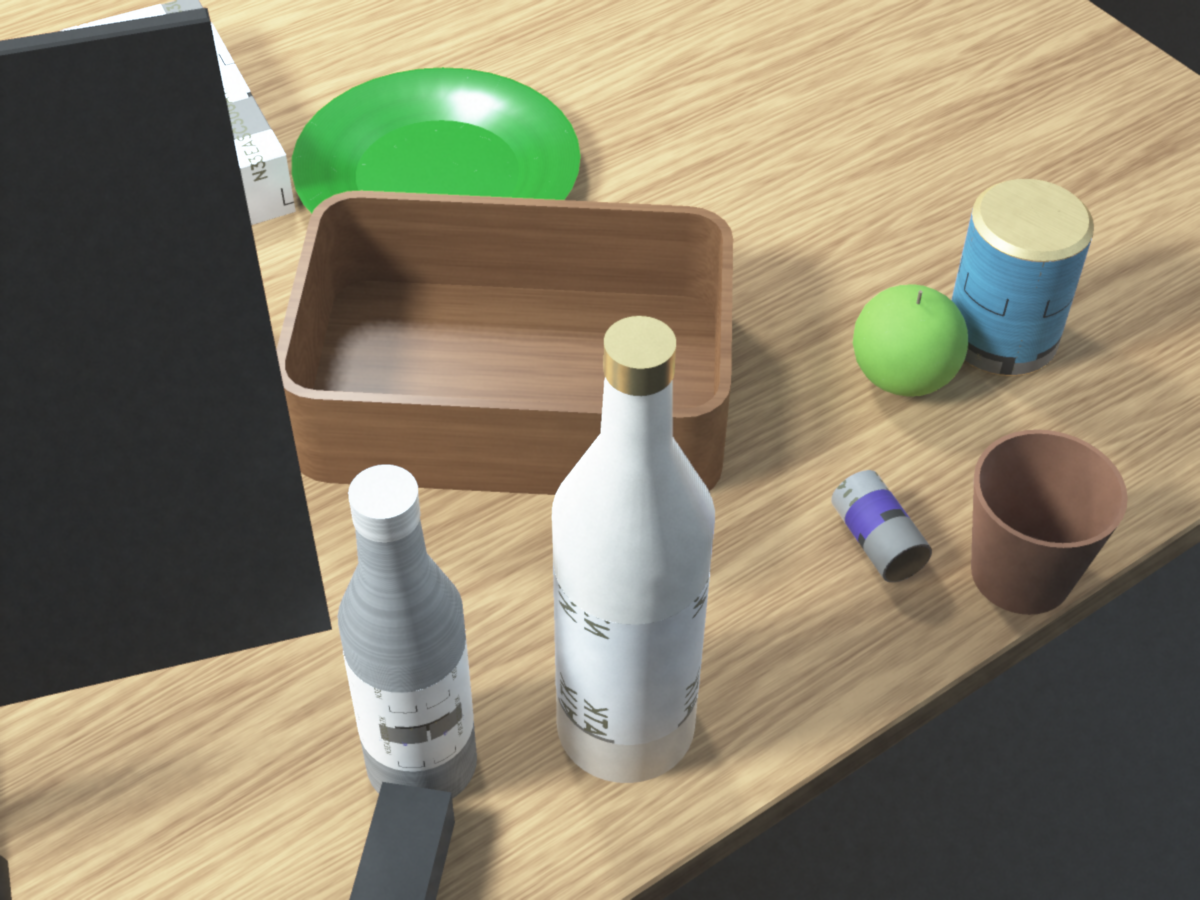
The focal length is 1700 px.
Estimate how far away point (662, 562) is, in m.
0.77
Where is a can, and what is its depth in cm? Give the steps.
Location: (1020, 273)
Edge pixels: (989, 372), (1044, 181)
Size in pixels = sqrt((1044 - 989)^2 + (372 - 181)^2) = 199 px
Physical size: about 12.6 cm
Depth = focal length * physical size / size in pixels = 1700 * 12.6 / 199 = 107.6 cm
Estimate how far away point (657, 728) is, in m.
0.87
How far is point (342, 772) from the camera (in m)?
0.91
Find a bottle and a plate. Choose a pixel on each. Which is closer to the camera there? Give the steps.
Bottle: at (405, 644), depth: about 78.6 cm
Plate: at (437, 139), depth: about 124.4 cm
Compare the depths: 78.6 < 124.4
Answer: bottle
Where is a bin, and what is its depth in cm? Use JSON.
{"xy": [495, 333], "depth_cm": 111.9}
